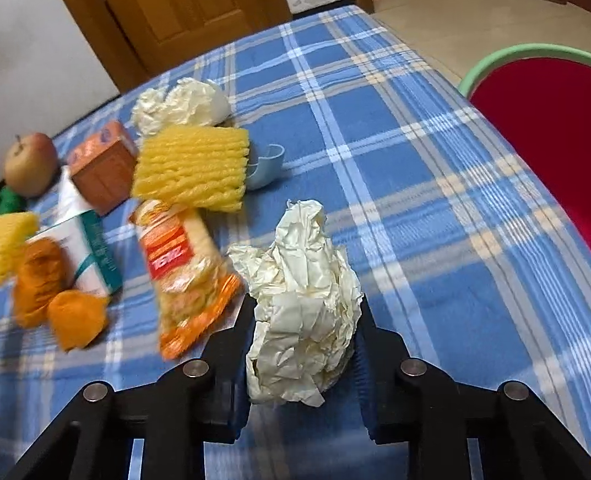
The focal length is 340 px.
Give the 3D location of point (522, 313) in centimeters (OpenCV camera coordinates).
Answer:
(9.2, 3.2, 11.5)

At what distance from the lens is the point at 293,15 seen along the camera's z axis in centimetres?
143.5

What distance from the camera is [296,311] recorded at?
90mm

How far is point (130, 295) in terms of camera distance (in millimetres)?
180

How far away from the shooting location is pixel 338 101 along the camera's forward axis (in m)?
0.221

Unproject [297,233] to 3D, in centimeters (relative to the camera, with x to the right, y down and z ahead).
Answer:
(0.1, -0.2, 11.6)

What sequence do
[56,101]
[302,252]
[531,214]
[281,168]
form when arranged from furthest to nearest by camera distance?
1. [56,101]
2. [281,168]
3. [531,214]
4. [302,252]

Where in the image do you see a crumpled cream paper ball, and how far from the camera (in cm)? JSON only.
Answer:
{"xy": [305, 280], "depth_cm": 10.1}

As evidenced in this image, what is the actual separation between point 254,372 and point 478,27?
1732mm

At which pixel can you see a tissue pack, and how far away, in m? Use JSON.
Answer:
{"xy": [93, 252], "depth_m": 0.171}

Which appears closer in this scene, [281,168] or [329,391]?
[329,391]

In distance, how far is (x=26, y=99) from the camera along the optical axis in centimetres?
131.4

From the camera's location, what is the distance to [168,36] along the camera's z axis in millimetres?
1562

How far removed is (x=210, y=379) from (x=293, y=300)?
31mm

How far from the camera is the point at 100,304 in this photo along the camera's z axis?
0.539 ft

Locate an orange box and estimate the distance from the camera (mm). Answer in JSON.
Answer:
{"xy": [104, 167], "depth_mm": 205}

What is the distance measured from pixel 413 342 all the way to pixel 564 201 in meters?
0.373

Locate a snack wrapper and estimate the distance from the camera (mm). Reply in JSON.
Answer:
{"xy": [184, 263], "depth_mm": 155}

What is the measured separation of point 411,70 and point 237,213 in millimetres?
165

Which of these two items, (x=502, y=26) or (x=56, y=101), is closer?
(x=502, y=26)

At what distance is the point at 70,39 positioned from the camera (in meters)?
1.174
